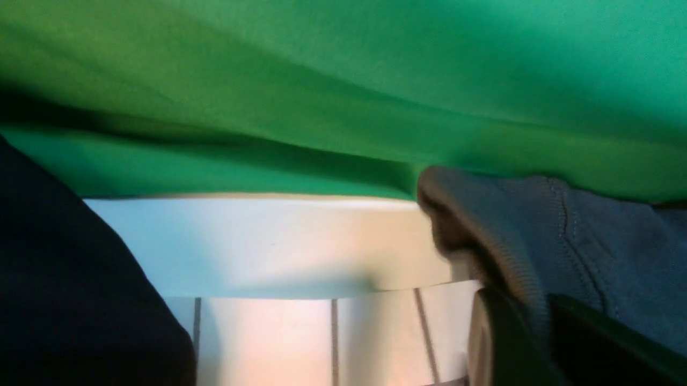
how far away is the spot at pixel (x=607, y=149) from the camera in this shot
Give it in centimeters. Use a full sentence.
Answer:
From where the picture was taken, the spot at pixel (x=607, y=149) is about 16.3 cm away.
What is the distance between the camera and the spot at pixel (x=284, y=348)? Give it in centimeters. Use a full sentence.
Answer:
Along the camera's viewing axis, the spot at pixel (x=284, y=348) is 14.9 cm out.
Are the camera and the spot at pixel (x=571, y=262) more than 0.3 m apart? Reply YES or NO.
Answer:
NO
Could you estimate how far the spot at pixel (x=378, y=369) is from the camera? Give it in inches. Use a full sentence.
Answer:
The spot at pixel (x=378, y=369) has a depth from the camera of 6.0 in.
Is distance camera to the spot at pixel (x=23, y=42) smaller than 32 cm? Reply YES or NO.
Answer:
YES
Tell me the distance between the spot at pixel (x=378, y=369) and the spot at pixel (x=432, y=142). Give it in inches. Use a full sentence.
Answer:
The spot at pixel (x=378, y=369) and the spot at pixel (x=432, y=142) sit about 3.0 in from each other.
